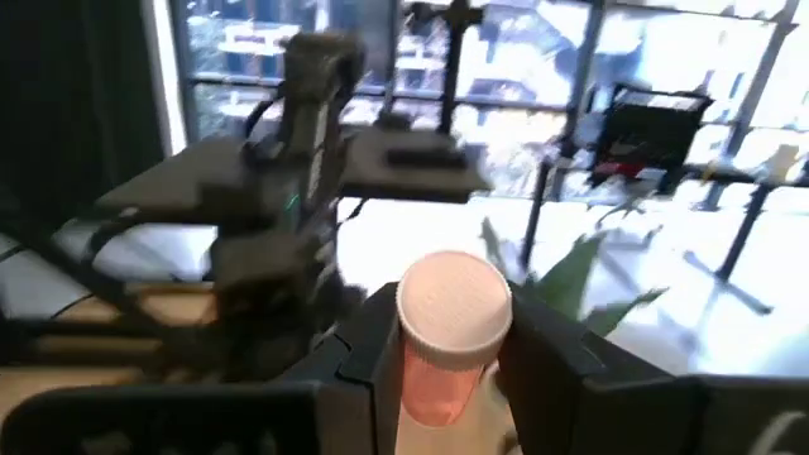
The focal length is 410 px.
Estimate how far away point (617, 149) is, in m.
2.057
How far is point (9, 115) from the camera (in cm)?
202.9
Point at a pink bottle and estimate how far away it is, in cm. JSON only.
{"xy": [453, 295], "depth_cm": 8.9}
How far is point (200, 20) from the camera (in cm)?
298.5
